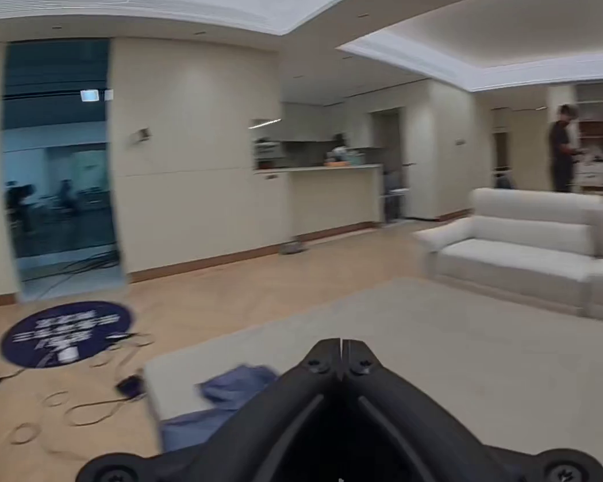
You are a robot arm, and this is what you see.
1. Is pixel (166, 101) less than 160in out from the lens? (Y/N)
Y
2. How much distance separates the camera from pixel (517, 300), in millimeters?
1813mm
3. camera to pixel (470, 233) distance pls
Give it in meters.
2.568m
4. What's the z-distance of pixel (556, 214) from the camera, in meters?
1.970m
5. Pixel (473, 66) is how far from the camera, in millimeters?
4541mm
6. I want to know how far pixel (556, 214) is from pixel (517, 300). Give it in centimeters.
79.7cm
